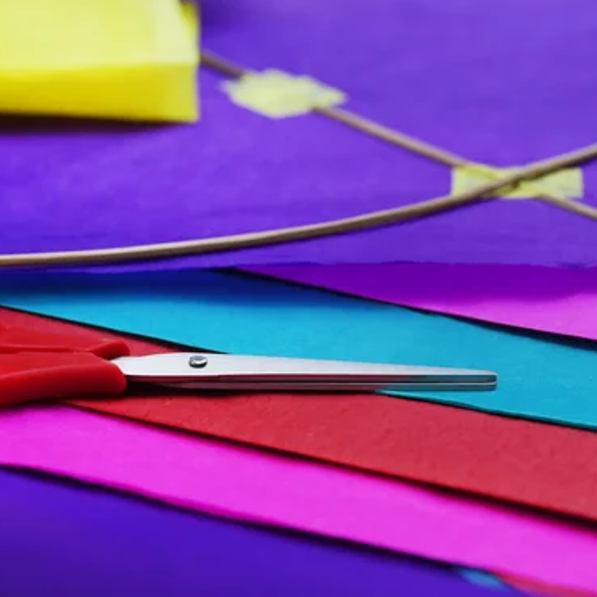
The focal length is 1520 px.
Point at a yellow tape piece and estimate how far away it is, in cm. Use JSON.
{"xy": [523, 189], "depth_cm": 46.5}
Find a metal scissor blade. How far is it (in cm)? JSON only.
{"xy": [293, 375], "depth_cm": 39.0}
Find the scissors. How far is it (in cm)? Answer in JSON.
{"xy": [45, 367], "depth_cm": 38.6}
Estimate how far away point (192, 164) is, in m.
0.48
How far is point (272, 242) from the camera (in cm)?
44.4
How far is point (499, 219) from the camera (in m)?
0.45
